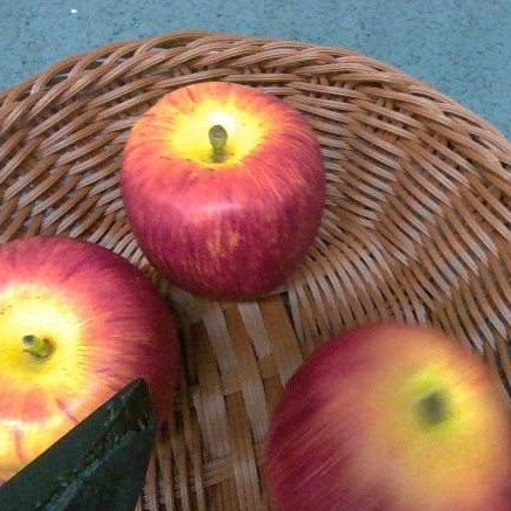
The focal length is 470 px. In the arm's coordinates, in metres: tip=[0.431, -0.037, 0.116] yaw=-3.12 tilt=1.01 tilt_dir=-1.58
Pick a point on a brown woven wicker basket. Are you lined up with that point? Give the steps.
Brown woven wicker basket: at (446, 234)
Where the gripper would land if lowered straight down: (336, 396)
Offset right in the image ≈ 0.054 m
Offset up in the image ≈ 0.082 m
Image right, in the arm's axes = (cos(yaw), sin(yaw)) = (cos(-3.12), sin(-3.12)) = (-1.000, -0.022)
Image up, in the arm's axes = (-sin(yaw), cos(yaw)) = (0.022, -1.000)
Move = offset right * image right + offset up * image up = 0.054 * (-1.000, -0.022) + 0.082 * (0.022, -1.000) = (-0.052, -0.083) m
New position = tip + move = (0.431, -0.037) + (-0.052, -0.083) = (0.379, -0.120) m
Length of the move = sqrt((-0.052)^2 + (-0.083)^2) = 0.098 m
Lined up (within 0.02 m)? 0.098 >= 0.02, so no
